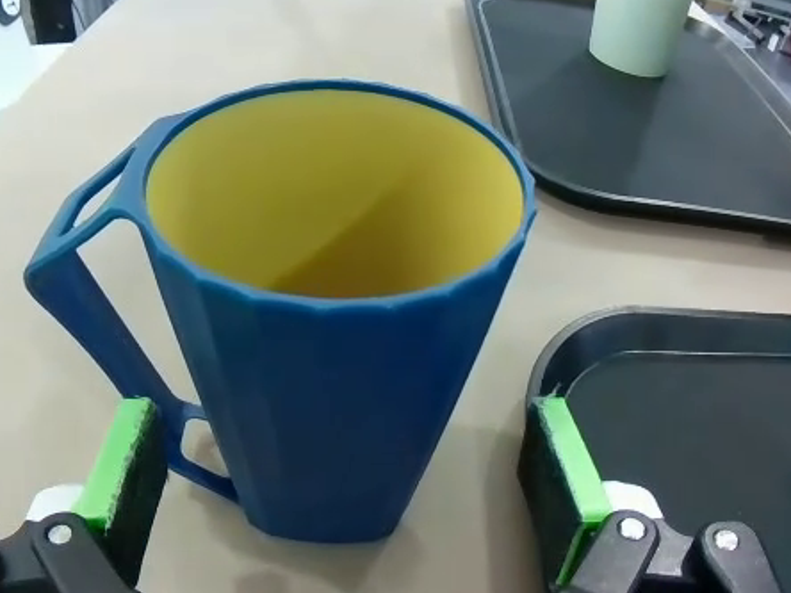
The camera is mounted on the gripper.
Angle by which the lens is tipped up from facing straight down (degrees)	45 deg
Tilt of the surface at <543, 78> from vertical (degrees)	89 deg
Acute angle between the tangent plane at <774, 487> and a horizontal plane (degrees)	1 deg
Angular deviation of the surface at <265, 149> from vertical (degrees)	6 deg
